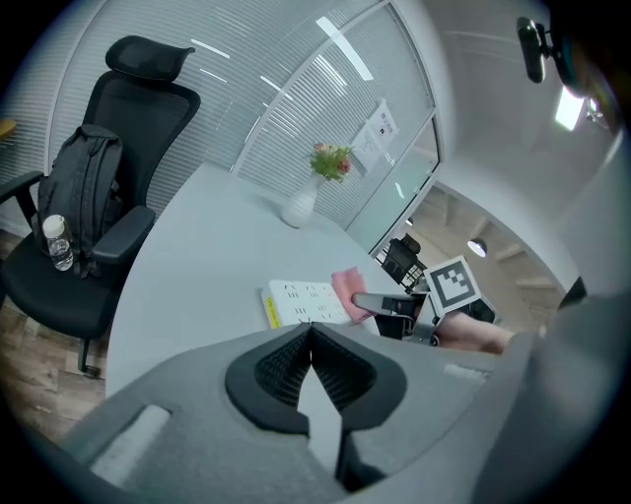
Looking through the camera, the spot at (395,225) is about 201.0 centimeters away.
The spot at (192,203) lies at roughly 27.1 centimeters from the camera.
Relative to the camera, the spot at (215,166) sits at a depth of 60.3 centimeters.
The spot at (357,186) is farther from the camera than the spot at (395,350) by 110.8 centimeters.
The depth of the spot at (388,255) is 199.1 centimeters.
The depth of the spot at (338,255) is 57.0 centimeters.
